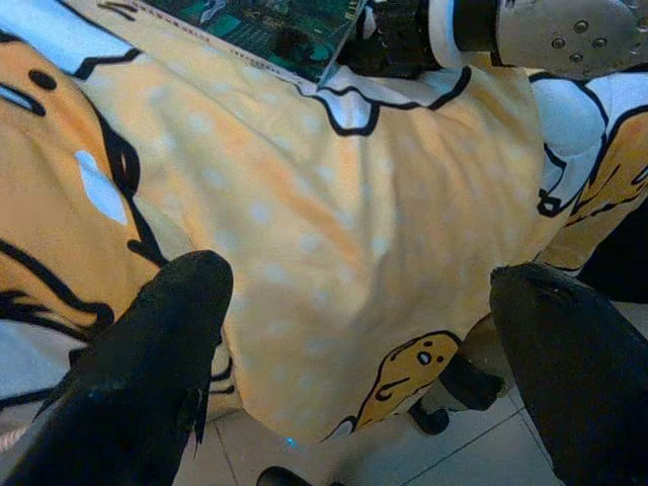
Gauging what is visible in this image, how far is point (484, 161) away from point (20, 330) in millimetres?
272

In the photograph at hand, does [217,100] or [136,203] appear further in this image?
[217,100]

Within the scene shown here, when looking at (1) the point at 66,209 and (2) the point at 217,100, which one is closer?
(1) the point at 66,209

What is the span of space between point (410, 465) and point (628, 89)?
0.693m

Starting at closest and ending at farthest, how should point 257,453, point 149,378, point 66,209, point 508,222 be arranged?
point 149,378
point 66,209
point 508,222
point 257,453

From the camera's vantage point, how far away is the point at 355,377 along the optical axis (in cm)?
30.6

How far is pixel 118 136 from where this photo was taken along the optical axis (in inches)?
7.10

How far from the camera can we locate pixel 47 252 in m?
0.158

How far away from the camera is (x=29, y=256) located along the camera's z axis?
0.155 metres

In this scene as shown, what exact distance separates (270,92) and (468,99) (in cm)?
13.2

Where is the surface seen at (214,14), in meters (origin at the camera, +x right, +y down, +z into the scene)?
(-0.072, -0.148, 0.263)

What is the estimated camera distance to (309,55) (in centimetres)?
25.9

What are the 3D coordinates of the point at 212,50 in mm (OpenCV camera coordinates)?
(-68, -116, 243)

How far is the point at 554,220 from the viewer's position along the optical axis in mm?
356

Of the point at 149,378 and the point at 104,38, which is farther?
the point at 104,38

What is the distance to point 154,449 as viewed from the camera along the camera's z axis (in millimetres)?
63

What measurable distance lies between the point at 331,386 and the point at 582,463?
8.96 inches

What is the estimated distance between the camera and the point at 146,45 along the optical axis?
230 millimetres

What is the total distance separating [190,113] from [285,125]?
5.0cm

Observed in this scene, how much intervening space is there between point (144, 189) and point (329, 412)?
0.691ft

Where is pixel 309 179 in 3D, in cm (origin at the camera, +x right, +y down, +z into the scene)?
(-0.9, -3.4, 21.8)

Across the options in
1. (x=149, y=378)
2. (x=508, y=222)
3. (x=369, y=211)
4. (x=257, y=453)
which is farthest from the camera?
(x=257, y=453)

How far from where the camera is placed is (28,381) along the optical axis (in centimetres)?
18.4
